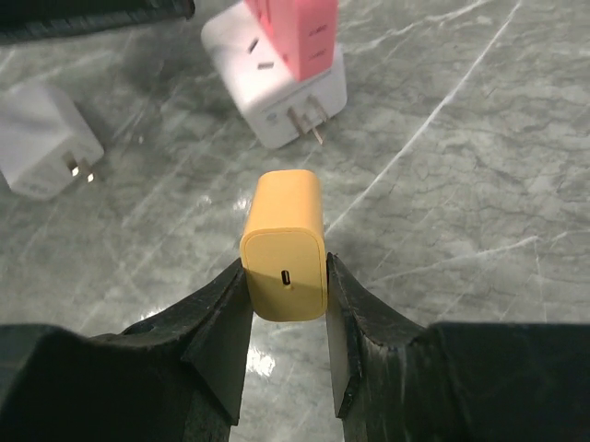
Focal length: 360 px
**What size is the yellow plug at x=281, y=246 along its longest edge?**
It's 2.3 inches long.

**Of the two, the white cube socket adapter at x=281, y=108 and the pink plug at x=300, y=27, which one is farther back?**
That would be the white cube socket adapter.

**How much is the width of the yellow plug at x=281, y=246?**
Somewhere near 1.1 inches.

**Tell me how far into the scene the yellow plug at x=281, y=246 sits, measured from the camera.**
About 4.6 inches from the camera.

